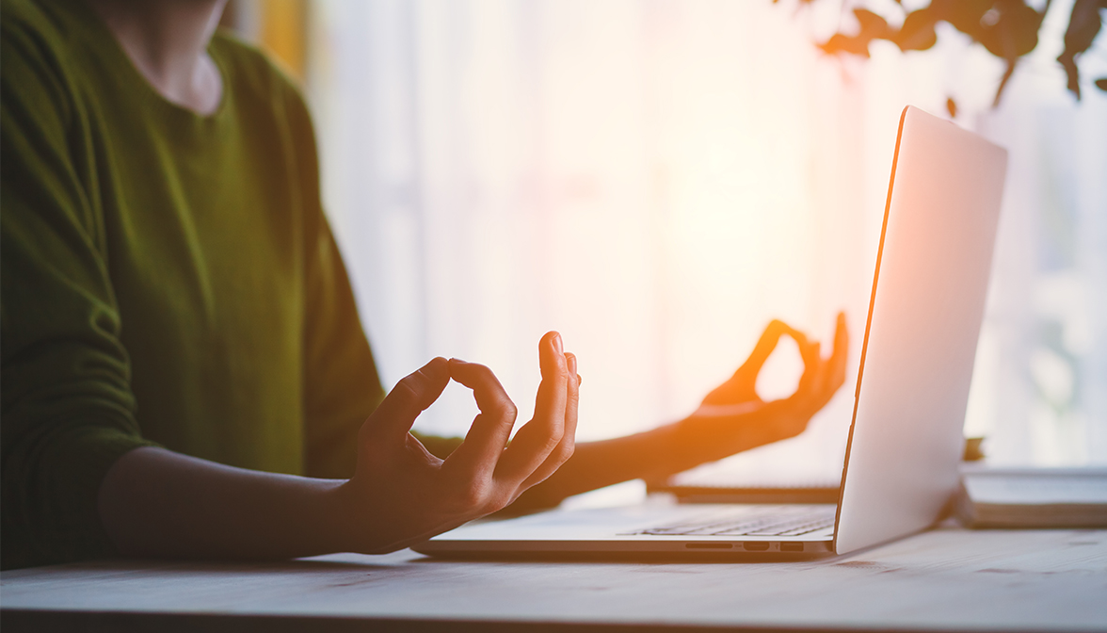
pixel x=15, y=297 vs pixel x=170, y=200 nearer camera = pixel x=15, y=297
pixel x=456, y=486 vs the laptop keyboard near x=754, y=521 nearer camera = pixel x=456, y=486
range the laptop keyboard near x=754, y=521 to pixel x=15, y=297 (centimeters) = 42.0
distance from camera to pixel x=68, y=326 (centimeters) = 67.1
